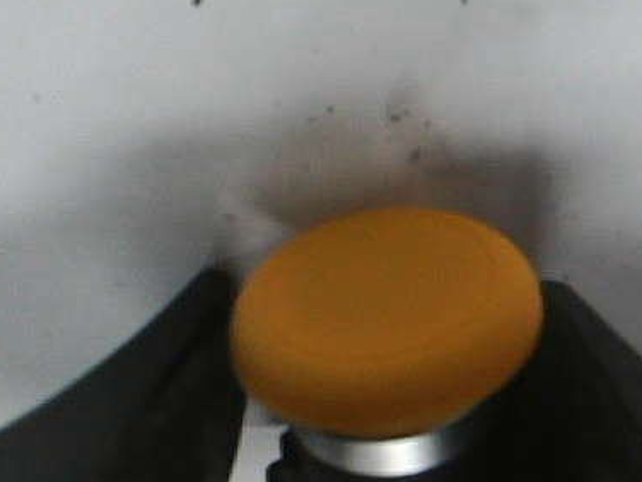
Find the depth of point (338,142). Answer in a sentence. I'd estimate 11.1 centimeters.
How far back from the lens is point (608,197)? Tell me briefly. Approximately 11.9 centimeters.
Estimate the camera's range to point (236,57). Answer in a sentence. Its depth is about 10.5 centimeters.
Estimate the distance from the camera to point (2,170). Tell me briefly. 10.9 centimeters or so.
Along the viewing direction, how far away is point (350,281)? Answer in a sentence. It's roughly 10.4 centimeters from the lens.
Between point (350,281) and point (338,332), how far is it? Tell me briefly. Roughly 0.8 centimeters in a straight line.
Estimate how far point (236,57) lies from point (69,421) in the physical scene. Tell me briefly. Estimated: 4.7 centimeters.
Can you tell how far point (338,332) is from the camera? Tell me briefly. Maybe 9.8 centimeters.
